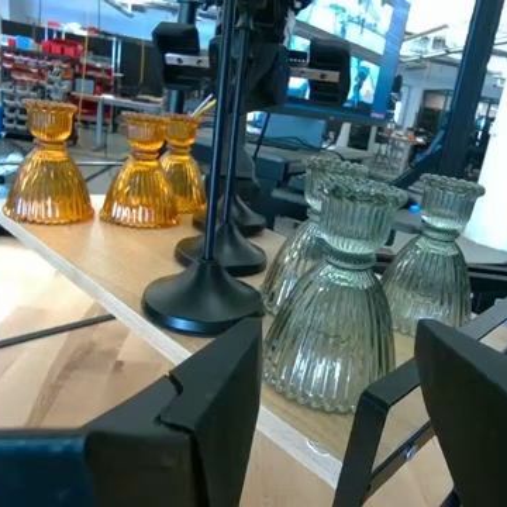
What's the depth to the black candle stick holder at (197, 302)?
282 millimetres

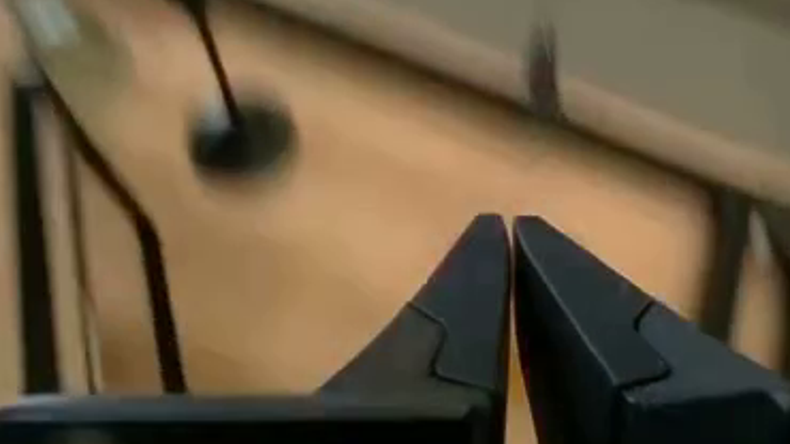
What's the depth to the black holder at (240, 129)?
444 millimetres

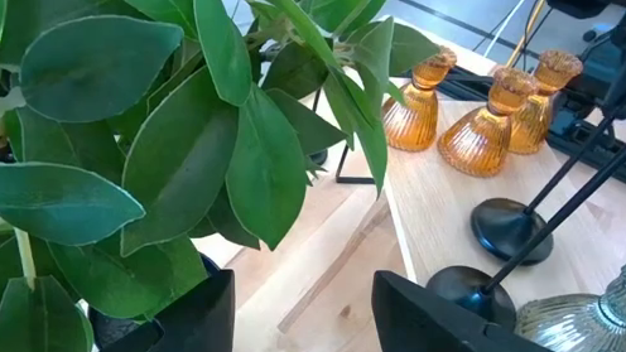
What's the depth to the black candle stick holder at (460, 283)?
316 millimetres

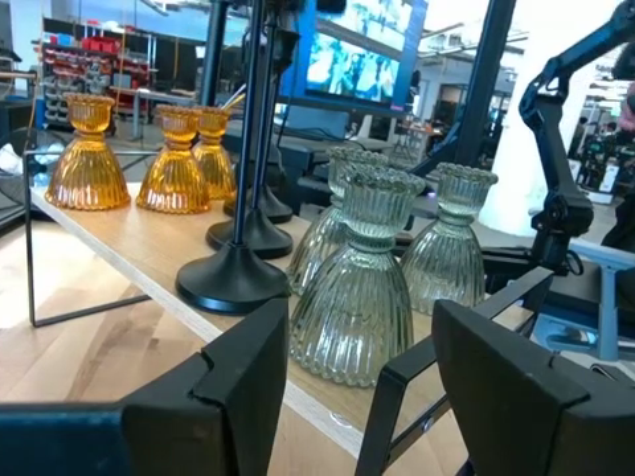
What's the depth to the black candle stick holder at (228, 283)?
282 millimetres

